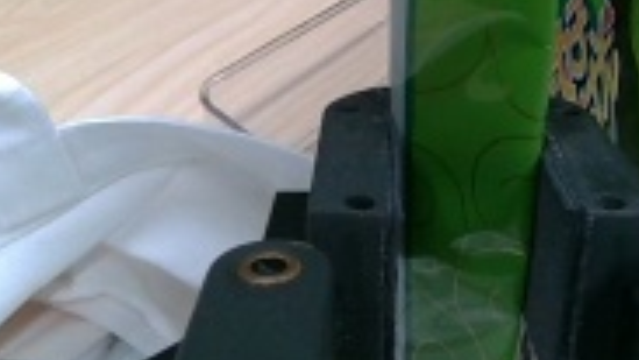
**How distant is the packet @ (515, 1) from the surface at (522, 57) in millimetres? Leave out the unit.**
7

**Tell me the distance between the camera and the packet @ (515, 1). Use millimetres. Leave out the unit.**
82

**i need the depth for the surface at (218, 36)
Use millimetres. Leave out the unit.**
402

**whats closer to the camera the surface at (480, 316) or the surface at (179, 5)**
surface at (480, 316)

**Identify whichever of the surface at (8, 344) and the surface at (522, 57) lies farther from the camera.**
surface at (8, 344)

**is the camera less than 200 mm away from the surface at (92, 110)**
No.

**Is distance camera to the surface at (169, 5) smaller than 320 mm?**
No.

